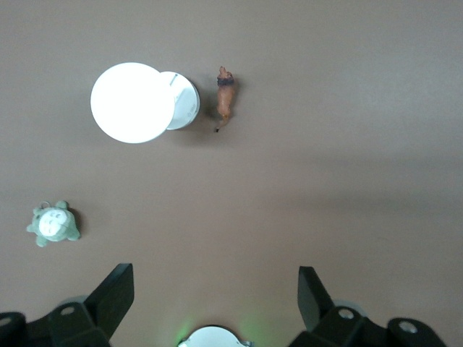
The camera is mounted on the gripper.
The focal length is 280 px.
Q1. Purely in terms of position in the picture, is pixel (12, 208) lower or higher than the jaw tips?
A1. In the picture, pixel (12, 208) appears higher than the jaw tips.

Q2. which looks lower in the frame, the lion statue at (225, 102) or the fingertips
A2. The fingertips are lower in the frame.

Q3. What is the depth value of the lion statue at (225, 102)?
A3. Maybe 55.9 cm.

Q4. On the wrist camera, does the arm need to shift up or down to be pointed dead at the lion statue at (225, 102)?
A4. Up, as the camera sees it.

